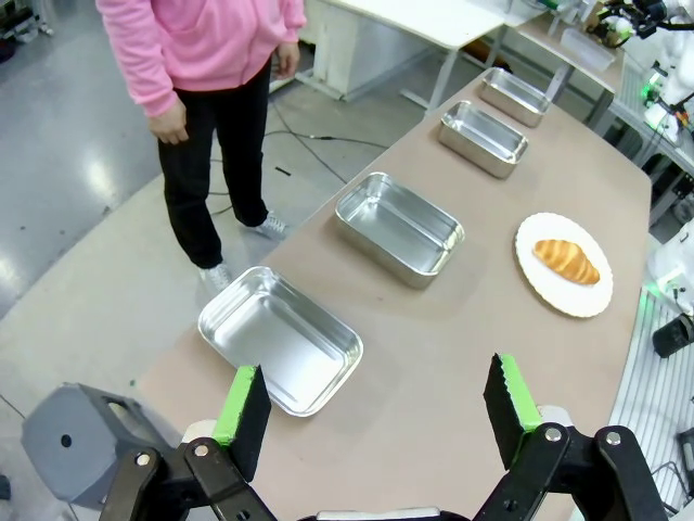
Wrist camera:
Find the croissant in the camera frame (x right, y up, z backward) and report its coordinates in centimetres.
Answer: 38.5, 1.5, -62.1
